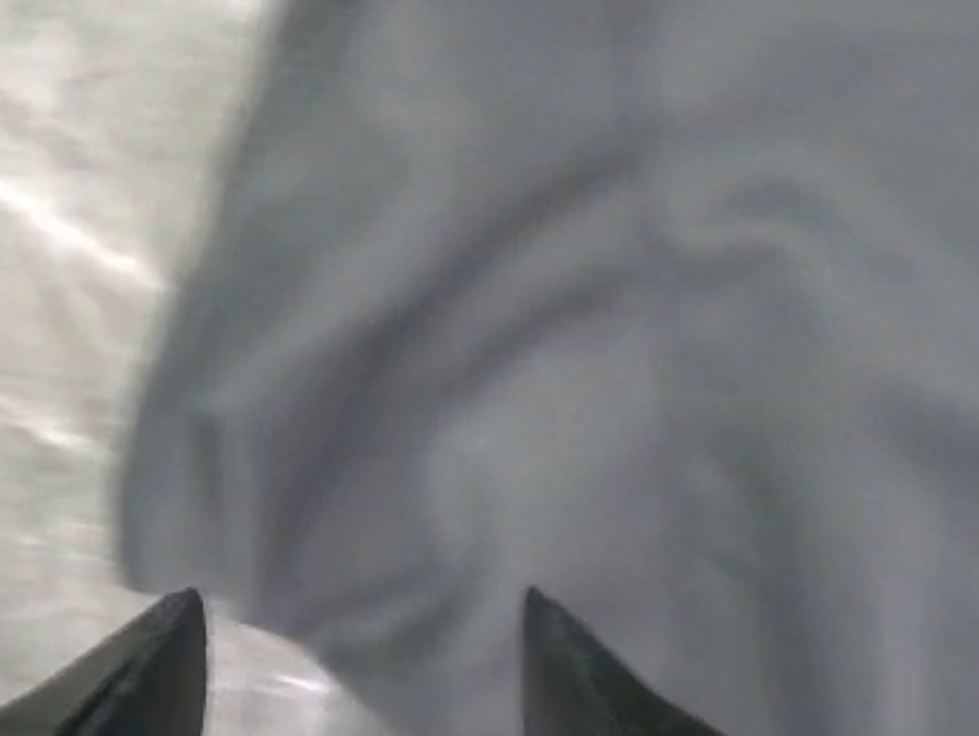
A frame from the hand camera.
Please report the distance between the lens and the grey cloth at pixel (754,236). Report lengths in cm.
19.7 centimeters
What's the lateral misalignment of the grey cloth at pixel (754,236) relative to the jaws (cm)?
Right: 6.7 centimeters
